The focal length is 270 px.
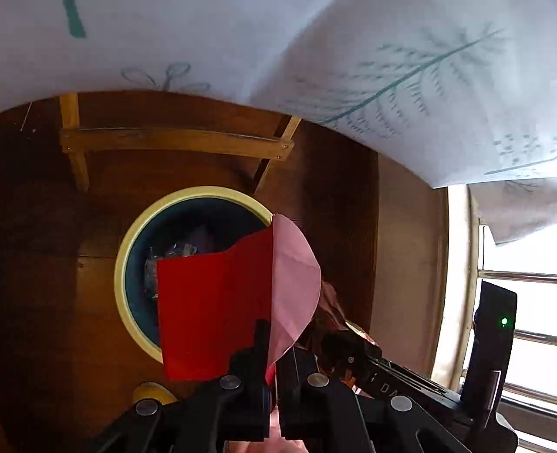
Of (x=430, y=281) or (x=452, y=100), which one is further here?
(x=430, y=281)

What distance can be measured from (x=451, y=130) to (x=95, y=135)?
0.47 m

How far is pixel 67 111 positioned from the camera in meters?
0.31

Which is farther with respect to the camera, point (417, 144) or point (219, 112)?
point (219, 112)

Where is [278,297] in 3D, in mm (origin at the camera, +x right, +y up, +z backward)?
(0, -29, -106)

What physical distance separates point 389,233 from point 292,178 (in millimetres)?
291

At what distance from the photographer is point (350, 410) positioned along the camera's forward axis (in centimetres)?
5.9

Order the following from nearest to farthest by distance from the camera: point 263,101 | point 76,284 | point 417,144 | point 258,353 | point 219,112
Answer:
point 258,353
point 263,101
point 417,144
point 76,284
point 219,112

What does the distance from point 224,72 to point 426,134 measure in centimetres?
10.9

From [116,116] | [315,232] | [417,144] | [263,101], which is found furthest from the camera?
[315,232]

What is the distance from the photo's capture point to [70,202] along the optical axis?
450 millimetres

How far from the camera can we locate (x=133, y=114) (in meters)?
0.54

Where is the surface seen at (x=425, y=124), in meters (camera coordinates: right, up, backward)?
(0.077, 0.056, -0.118)

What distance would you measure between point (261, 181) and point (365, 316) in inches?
17.53

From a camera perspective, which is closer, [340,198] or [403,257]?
[403,257]

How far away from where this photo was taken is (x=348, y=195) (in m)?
0.81

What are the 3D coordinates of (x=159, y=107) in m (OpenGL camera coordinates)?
(-0.289, 0.308, -0.575)

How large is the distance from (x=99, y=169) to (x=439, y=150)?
60.4 centimetres

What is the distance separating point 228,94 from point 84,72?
0.07 metres

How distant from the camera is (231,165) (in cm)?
63.7

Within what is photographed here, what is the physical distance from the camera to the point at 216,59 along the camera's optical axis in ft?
0.28

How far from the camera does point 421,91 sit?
93mm

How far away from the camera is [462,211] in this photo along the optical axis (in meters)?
0.50
